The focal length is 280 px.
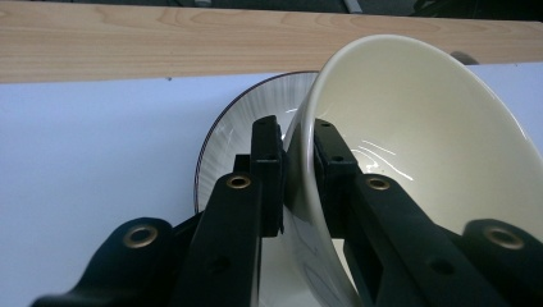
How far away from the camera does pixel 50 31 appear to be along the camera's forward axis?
219 mm

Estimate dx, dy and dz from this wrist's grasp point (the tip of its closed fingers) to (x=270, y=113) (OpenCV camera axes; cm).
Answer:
(-0.5, -2.4, 8.6)

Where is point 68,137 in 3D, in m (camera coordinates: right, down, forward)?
(-0.124, -0.010, 0.169)

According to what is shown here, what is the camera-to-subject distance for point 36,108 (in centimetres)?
17.2

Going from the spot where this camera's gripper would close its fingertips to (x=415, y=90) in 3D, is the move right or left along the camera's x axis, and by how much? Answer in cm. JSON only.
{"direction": "right", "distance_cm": 6.2}

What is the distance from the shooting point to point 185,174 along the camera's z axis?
176 mm

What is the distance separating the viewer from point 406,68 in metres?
0.120

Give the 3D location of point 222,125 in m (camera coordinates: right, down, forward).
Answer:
(-0.029, -0.016, 0.165)

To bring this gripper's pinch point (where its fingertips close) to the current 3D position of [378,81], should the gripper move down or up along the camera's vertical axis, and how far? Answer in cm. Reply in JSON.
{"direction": "up", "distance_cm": 2.8}

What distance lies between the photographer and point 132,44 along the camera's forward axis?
233mm

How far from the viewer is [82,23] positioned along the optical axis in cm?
23.0

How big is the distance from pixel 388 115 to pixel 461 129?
3.4 cm

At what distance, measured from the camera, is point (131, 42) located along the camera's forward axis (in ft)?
0.764

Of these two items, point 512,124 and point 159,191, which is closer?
point 512,124

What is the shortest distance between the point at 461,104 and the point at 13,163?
23.7cm

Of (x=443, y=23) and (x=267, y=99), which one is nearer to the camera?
(x=267, y=99)

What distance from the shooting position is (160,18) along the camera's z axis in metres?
0.253

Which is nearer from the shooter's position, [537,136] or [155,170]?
[155,170]

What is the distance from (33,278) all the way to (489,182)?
0.225 meters

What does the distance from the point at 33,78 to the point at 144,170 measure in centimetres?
11.6

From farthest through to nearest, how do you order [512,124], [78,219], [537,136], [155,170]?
[537,136] → [155,170] → [78,219] → [512,124]

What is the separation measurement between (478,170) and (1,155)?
254 millimetres

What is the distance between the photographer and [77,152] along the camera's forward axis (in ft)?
0.545

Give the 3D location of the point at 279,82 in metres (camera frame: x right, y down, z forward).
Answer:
(0.006, -0.049, 0.191)

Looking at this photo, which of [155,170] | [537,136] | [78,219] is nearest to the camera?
[78,219]

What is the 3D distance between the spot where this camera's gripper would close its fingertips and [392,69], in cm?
5.8

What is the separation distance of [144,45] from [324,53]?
0.562 feet
